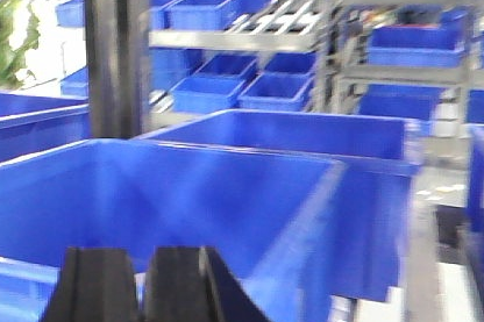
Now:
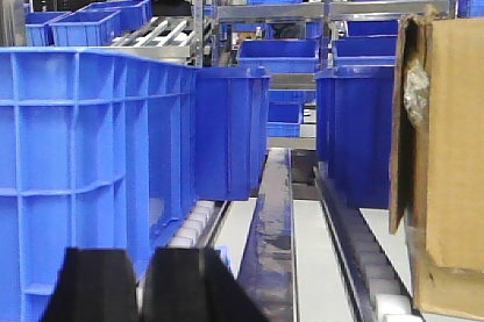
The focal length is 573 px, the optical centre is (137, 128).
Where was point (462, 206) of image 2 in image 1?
out of view
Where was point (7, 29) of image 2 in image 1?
[133, 69]
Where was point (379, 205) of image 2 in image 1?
out of view
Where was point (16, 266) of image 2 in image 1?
out of view
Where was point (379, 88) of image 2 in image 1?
out of view
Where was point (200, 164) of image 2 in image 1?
[337, 259]
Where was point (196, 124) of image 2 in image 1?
[335, 218]
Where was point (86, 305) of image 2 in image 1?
on the gripper
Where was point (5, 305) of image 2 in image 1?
out of view
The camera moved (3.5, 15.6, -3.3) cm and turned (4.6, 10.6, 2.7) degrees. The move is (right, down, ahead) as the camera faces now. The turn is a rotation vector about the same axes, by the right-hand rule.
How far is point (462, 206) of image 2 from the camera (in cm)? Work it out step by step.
Same point in image 1: out of view, so can't triangulate
Depth ≈ 37.5 cm
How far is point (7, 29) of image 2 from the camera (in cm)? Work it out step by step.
Same point in image 1: (133, 69)
Lens distortion: small
Without the rotation = (133, 69) rotated by (-4.6, -10.6, -2.7) degrees = (24, 117)
Shift in y = 117 − 29 = 88 px
Pixels from centre = 117 − 128 = -11 px
Depth = (focal length × move down − pixels from centre × move ahead) / shift = (573 × 15.6 − (-11) × (-3.3)) / 88 = (8938.8 − 36.3) / 88 = 8902.5 / 88 = 101.2 cm
